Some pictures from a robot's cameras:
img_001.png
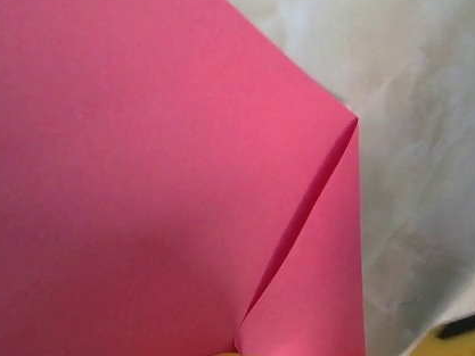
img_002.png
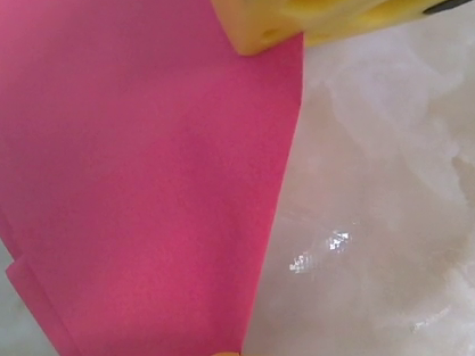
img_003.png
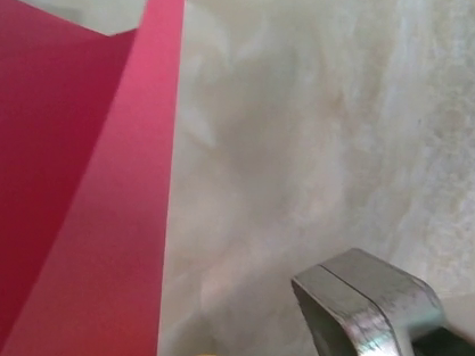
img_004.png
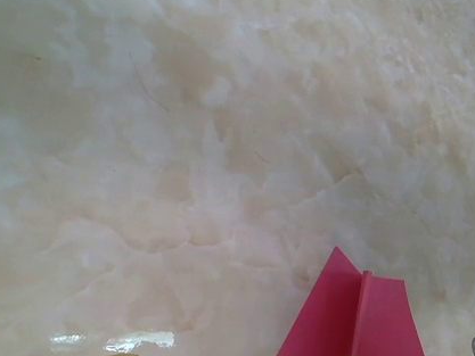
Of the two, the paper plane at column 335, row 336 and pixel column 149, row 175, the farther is the paper plane at column 335, row 336.
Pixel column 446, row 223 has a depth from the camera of fifteen inches.
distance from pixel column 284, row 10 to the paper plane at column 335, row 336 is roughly nine inches
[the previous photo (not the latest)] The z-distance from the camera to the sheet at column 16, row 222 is three inches.
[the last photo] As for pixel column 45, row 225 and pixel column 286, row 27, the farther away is pixel column 286, row 27.
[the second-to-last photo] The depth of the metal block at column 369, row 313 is four inches.
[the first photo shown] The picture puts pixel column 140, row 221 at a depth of three inches.
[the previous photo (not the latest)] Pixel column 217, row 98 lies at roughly five inches from the camera.
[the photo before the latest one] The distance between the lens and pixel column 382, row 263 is five inches.
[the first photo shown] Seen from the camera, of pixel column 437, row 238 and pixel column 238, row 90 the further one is pixel column 437, row 238.
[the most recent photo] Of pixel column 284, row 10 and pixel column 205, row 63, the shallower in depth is pixel column 205, row 63.
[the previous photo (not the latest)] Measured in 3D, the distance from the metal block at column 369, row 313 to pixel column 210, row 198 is two inches.
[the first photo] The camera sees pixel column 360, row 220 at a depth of four inches.
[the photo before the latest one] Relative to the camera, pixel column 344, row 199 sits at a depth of eight inches.
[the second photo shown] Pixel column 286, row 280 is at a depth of five inches.
